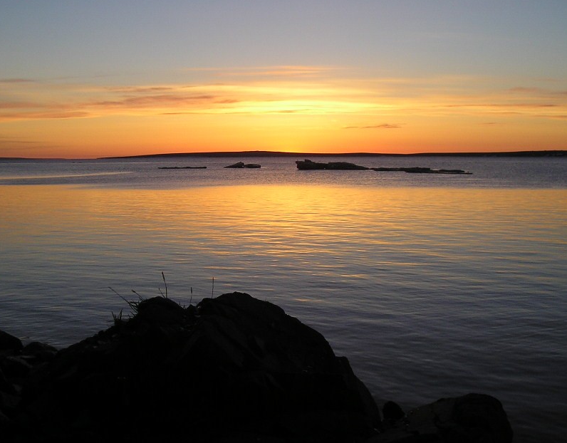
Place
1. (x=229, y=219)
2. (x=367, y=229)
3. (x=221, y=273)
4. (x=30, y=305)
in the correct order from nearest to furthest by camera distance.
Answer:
(x=30, y=305) → (x=221, y=273) → (x=367, y=229) → (x=229, y=219)

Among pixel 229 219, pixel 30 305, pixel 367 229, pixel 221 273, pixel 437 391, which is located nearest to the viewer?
pixel 437 391

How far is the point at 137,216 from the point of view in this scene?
32.7 meters

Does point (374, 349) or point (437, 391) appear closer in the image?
point (437, 391)

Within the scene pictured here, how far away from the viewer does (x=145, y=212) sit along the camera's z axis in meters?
35.3

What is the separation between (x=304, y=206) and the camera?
4049cm

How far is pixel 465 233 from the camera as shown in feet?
81.0

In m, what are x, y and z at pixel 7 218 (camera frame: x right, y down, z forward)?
(-14.27, -0.17, 31.48)

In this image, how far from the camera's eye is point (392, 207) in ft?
127

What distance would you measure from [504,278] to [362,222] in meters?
14.4

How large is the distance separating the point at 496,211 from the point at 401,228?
37.7 ft

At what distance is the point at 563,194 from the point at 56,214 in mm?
41220

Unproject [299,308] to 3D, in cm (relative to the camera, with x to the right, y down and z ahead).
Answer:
(34, 183, 1277)

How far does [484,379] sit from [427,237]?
597 inches

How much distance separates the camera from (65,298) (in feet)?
45.2

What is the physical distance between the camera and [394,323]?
11.6 metres

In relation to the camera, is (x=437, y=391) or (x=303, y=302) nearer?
(x=437, y=391)

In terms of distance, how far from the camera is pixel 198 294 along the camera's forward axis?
45.5 feet

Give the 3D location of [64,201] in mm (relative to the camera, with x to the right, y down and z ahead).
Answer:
(-15438, -1383, 42899)

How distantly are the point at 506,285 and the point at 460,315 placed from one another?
334cm

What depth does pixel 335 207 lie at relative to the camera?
130ft

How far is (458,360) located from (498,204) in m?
33.9

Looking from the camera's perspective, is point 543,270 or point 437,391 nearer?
point 437,391
